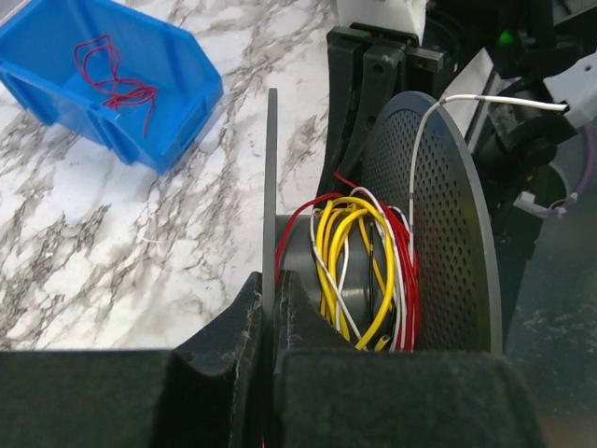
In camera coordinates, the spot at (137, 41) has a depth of 54 cm.
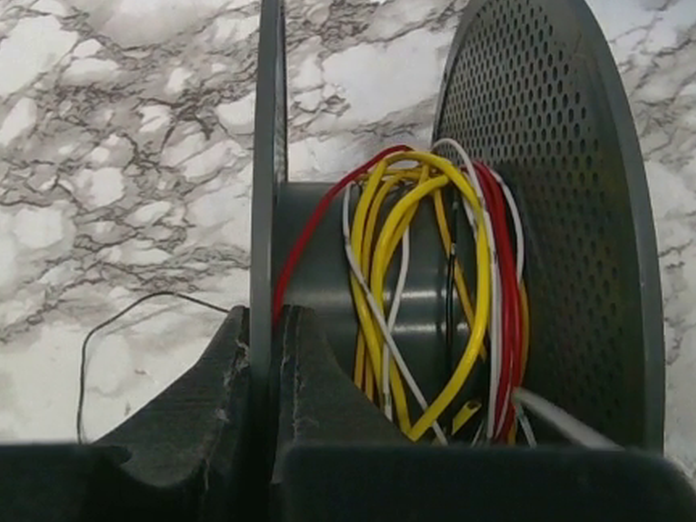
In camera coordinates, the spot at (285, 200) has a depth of 17 cm.
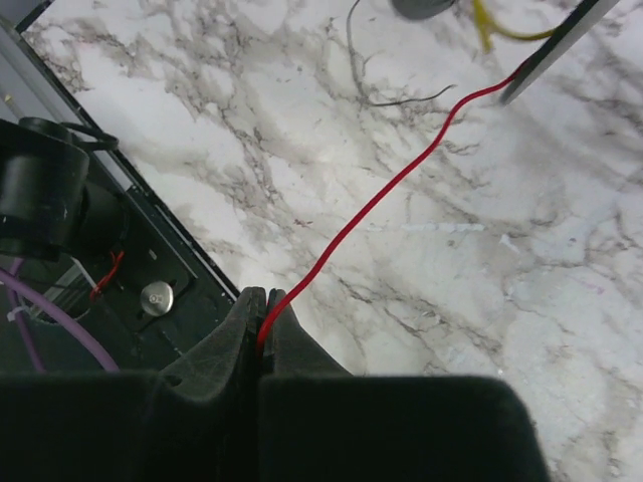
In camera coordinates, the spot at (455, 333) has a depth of 33 cm.
